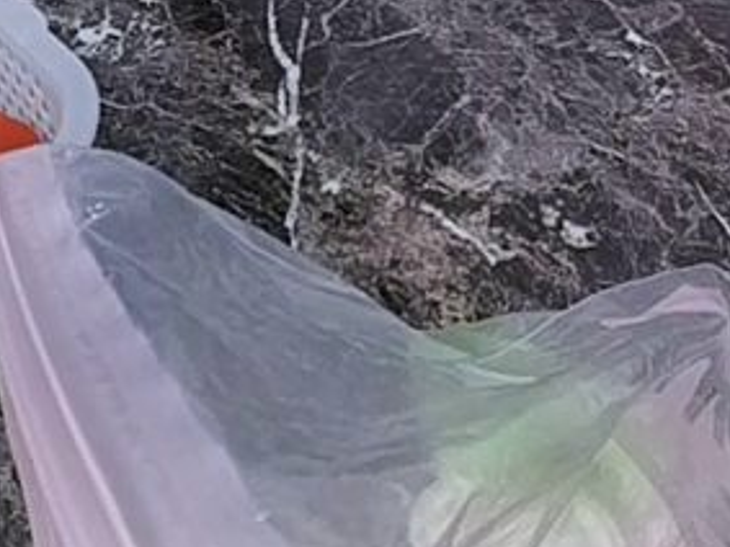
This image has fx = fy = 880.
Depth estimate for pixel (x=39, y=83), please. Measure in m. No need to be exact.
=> I'd estimate 0.31 m.
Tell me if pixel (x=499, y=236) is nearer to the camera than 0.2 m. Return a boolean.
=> false
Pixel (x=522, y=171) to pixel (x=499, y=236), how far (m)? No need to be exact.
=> Around 0.03 m.
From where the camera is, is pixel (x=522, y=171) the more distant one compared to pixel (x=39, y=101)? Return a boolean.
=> true
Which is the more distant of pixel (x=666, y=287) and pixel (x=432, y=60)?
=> Pixel (x=432, y=60), by depth.
